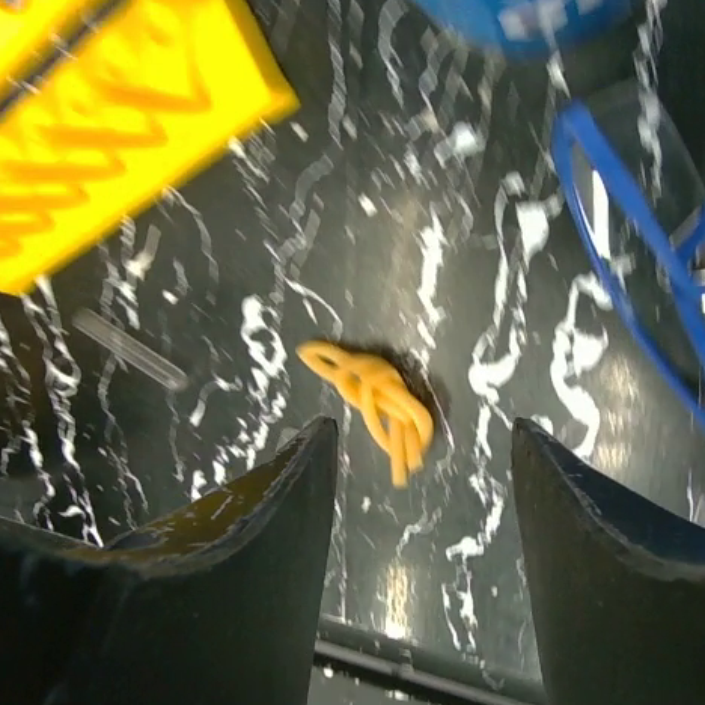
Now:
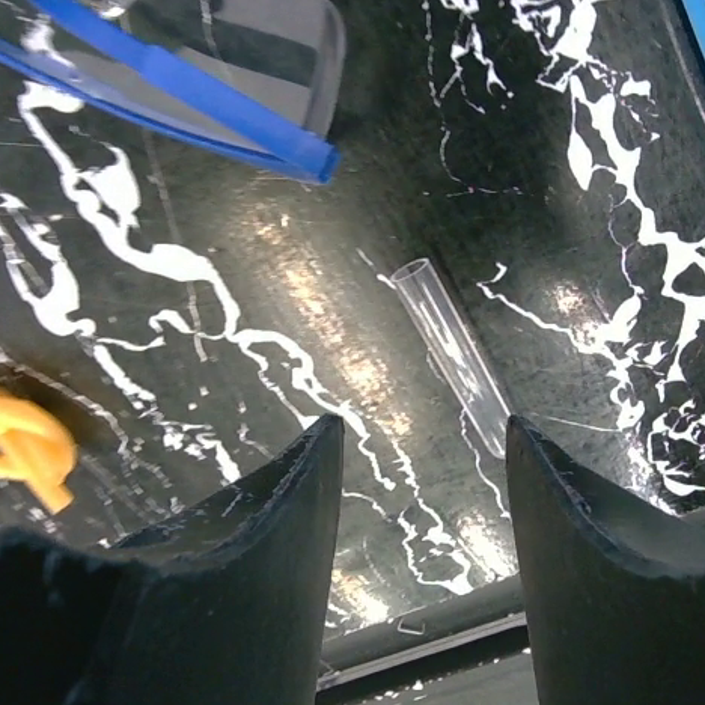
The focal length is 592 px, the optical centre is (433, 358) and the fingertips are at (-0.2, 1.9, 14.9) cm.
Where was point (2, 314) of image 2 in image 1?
[449, 355]
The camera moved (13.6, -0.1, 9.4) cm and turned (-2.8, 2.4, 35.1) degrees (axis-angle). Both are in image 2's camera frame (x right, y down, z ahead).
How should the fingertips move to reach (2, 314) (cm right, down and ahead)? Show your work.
Same point in image 1: (449, 355)
Lens distortion: small
Without the rotation = (449, 355) rotated by (2.8, -2.4, -35.1) degrees = (412, 327)
Shift in x = 412 - 2 = 410 px
Pixels from centre = 412 - 433 = -21 px
Depth = (focal length * move right - pixels from centre * move ahead) / shift = (592 * 13.6 - (-21) * 9.4) / 410 = (8051.2 - (-197.4)) / 410 = 8248.6 / 410 = 20.1 cm
Right of the camera ~ -14.9 cm
Down from the camera ~ -1.5 cm
From the fingertips = (right, down, depth) - fingertips = (-14.9, -1.5, 20.1) - (-0.2, 1.9, 14.9) = (-14.7, -3.4, 5.2) cm
Between the fingers? no
